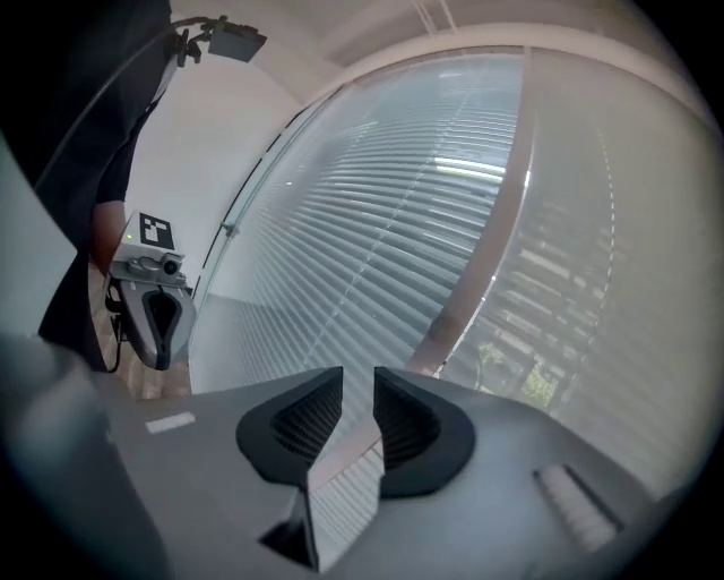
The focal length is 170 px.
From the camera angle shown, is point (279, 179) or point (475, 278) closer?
point (475, 278)

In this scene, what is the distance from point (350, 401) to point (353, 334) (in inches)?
4.10

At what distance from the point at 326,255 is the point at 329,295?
0.091m

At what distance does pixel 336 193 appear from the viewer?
398mm

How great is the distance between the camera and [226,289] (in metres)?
0.656

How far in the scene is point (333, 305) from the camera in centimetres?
30.6

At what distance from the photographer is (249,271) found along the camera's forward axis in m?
0.566

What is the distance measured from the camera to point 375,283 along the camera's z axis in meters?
0.269

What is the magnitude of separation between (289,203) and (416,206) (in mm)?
461

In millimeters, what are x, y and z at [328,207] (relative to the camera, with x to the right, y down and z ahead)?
(-74, -195, 397)

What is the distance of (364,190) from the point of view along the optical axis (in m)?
0.343

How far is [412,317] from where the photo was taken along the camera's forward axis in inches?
8.64

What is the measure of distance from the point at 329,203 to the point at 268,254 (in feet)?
0.873

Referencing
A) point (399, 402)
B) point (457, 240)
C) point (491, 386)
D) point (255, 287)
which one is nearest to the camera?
point (399, 402)

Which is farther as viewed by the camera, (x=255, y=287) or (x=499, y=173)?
(x=255, y=287)

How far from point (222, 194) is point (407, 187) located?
187.6 cm

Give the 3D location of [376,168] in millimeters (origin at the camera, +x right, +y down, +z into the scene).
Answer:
(41, -272, 346)

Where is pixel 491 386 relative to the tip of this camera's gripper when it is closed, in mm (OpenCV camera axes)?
(151, 55, 35)

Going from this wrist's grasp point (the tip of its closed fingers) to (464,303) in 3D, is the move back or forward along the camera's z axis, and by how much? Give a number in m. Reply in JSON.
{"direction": "forward", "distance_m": 0.069}

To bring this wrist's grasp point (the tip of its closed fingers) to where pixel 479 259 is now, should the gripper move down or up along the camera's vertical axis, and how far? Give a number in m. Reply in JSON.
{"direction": "up", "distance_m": 0.085}

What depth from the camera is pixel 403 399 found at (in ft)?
0.251

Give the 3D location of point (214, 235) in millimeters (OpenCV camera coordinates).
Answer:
(-1452, -523, 1385)

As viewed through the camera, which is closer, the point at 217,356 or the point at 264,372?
the point at 264,372

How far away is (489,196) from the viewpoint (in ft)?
0.627

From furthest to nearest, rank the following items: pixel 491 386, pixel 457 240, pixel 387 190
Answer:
pixel 387 190
pixel 457 240
pixel 491 386

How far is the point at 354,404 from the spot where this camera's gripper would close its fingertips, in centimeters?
17.1

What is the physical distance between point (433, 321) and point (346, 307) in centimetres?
14.4
